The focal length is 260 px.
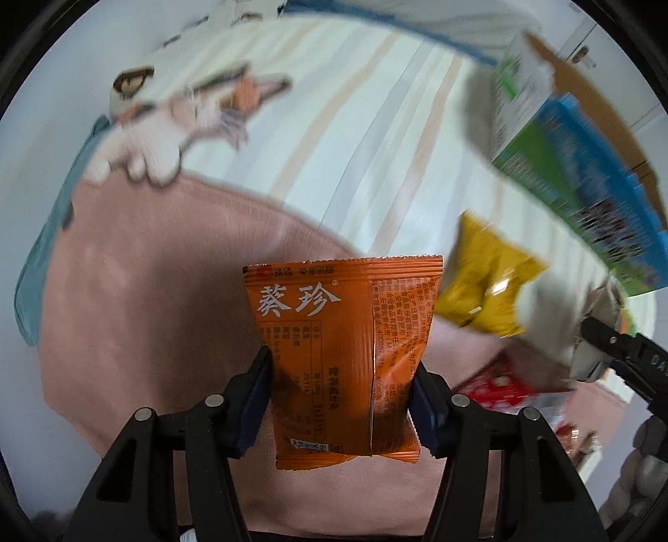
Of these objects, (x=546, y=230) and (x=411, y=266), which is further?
(x=546, y=230)

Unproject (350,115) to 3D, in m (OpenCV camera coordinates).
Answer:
(0.012, -0.158, 0.195)

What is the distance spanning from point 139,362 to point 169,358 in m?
0.035

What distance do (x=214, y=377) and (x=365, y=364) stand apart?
0.452ft

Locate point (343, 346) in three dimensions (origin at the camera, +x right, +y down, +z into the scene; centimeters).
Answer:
(0.2, 2.0, 9.0)

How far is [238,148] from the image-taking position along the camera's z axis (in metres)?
0.186

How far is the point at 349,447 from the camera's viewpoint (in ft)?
0.295

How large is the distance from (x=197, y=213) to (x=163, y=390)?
5.92 inches

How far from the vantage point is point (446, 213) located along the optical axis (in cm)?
18.8

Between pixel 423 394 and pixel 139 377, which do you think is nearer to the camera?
pixel 423 394

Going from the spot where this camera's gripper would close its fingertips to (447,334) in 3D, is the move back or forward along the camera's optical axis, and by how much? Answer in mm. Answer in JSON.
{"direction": "forward", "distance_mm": 51}

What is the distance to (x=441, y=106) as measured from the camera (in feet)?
0.670

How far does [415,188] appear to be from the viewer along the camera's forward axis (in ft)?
0.621

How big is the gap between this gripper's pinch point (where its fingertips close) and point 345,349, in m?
0.043

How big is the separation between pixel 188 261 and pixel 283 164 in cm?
10.9

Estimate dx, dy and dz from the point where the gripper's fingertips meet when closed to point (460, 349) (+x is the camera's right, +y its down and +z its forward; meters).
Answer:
(0.096, 0.012, 0.051)

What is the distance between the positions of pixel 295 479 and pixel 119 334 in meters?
0.200

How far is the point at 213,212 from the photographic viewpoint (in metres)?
0.185

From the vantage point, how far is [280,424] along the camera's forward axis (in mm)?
95

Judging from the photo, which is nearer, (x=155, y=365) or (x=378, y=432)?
(x=378, y=432)

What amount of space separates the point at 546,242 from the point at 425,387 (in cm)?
22.5

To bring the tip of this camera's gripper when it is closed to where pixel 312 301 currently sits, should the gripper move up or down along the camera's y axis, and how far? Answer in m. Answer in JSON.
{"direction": "up", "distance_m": 0.031}

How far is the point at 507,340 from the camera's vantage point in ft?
0.602

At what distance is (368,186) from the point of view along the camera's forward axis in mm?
187

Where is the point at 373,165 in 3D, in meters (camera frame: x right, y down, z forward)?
(0.029, -0.100, 0.190)
